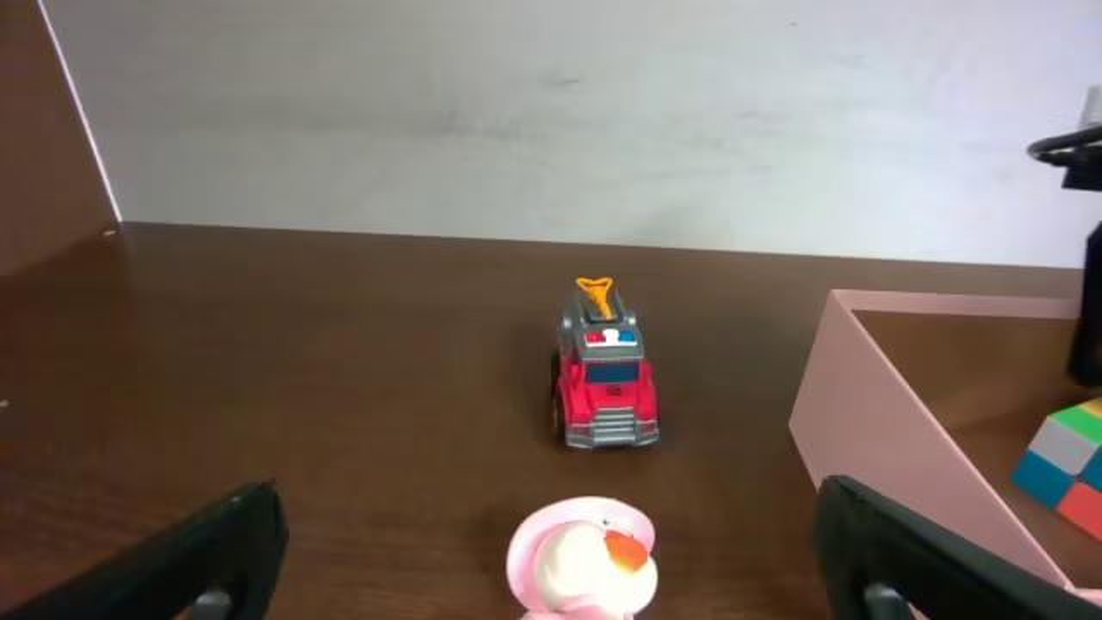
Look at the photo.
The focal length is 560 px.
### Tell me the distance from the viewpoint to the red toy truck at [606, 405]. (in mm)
334 millimeters

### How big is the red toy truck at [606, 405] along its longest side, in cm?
11.3 centimeters

